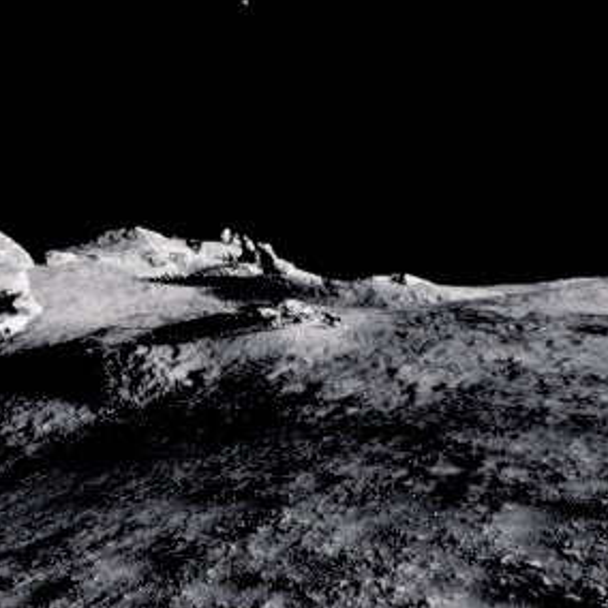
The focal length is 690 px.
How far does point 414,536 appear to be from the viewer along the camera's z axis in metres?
5.98

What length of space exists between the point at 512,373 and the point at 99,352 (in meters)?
21.6

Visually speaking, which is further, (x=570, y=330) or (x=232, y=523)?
(x=570, y=330)

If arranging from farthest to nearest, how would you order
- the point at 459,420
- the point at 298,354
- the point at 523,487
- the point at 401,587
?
the point at 298,354 > the point at 459,420 > the point at 523,487 > the point at 401,587

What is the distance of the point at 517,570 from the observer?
4698 mm

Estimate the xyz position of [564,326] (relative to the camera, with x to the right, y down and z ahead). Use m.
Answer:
(11.94, 1.10, 30.45)

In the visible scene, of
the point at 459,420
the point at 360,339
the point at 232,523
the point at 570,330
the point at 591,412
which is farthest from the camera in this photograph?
the point at 360,339

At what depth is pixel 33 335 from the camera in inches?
2021

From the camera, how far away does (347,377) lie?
24.8 m

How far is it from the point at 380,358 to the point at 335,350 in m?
4.33

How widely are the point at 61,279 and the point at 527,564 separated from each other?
74.0 metres

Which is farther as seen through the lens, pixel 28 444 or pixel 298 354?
pixel 298 354

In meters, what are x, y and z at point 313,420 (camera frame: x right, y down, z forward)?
(0.28, 2.90, 16.47)

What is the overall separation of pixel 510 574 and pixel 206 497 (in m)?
5.92

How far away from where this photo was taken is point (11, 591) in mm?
6584

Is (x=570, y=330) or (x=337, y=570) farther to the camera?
(x=570, y=330)

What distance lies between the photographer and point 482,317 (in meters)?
36.7

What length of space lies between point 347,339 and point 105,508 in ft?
79.2

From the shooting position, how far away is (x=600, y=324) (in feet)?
98.4

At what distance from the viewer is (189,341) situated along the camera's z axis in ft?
117

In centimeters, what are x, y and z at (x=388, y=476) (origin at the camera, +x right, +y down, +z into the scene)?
(115, 234, 890)

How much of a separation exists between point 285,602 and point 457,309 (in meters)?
39.2

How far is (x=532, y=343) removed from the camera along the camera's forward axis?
26.1 m
